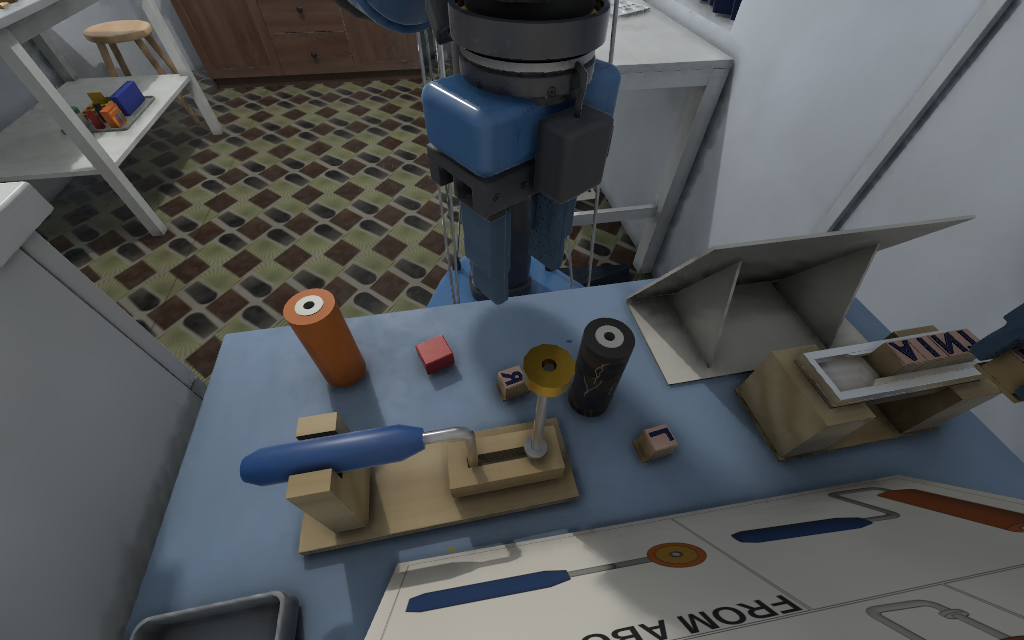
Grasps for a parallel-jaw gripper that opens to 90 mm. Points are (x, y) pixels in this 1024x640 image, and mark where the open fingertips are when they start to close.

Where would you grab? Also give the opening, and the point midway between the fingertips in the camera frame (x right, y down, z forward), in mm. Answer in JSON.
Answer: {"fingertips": [[412, 368], [458, 348]], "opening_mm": 51, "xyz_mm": [-78, 40, 407]}

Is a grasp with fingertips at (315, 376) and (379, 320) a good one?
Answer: No

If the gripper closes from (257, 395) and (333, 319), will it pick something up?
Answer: No

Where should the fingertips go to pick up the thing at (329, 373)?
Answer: [[286, 345], [355, 313]]

